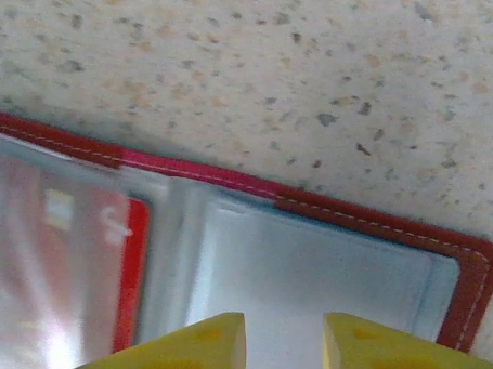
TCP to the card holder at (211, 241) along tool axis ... 31 mm
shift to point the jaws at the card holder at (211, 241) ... Left 20 mm, up 3 mm
